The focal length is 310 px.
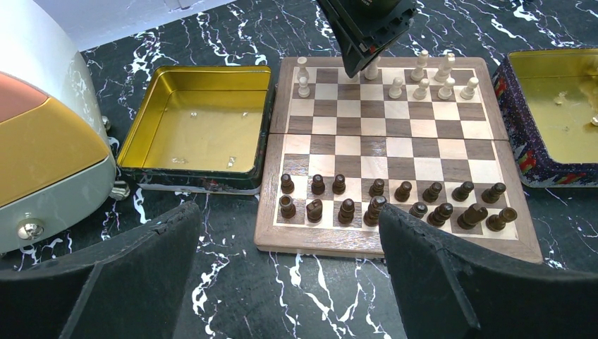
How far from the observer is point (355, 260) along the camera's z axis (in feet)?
1.09

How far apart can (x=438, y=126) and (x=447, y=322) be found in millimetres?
337

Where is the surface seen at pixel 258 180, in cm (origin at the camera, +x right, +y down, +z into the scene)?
(-4.1, 0.9, 36.1)

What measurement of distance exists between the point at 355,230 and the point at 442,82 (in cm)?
24.3

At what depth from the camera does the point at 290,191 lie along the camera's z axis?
348 mm

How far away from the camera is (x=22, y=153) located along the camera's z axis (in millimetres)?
261

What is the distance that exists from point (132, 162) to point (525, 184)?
18.90 inches

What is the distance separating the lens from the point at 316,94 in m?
0.42

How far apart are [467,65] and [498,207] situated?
21.4 centimetres

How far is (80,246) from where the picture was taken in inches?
14.35

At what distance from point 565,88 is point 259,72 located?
0.42 metres

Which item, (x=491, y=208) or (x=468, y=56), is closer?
(x=491, y=208)

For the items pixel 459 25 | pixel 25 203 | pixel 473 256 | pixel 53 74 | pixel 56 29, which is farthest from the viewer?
pixel 459 25

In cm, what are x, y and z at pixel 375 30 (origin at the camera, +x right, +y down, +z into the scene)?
(8.3, -14.4, 30.7)

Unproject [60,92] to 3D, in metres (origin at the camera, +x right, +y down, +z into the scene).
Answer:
(-0.202, -0.070, 0.262)

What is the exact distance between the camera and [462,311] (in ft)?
0.25

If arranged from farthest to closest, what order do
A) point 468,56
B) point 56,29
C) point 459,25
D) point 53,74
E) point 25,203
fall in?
1. point 459,25
2. point 468,56
3. point 56,29
4. point 25,203
5. point 53,74

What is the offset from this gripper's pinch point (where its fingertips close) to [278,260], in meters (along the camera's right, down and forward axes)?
(-0.015, 0.080, 0.189)

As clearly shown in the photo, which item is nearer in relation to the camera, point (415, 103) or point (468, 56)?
point (415, 103)

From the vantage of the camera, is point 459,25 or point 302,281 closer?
point 302,281

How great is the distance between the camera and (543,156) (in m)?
0.32

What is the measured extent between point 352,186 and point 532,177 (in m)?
0.20

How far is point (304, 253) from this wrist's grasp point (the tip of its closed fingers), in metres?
0.20

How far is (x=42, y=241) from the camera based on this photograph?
0.37 m

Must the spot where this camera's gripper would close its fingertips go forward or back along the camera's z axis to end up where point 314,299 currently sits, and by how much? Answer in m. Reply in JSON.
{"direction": "forward", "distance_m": 0.167}

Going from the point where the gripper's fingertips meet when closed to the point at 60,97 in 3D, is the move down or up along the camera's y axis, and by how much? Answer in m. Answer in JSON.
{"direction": "up", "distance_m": 0.081}

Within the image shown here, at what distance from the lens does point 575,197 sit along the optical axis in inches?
13.56
